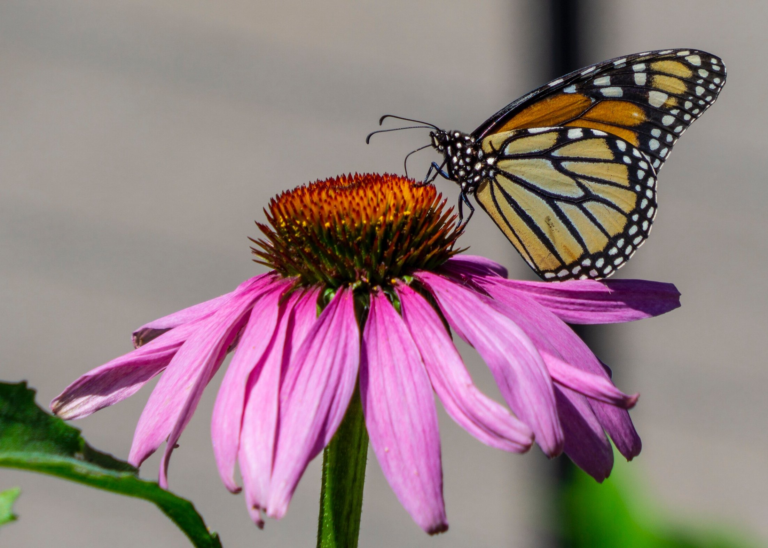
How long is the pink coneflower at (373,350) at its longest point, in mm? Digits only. 100
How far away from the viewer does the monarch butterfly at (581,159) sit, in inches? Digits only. 8.8
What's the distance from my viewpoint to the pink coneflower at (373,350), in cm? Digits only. 15.4
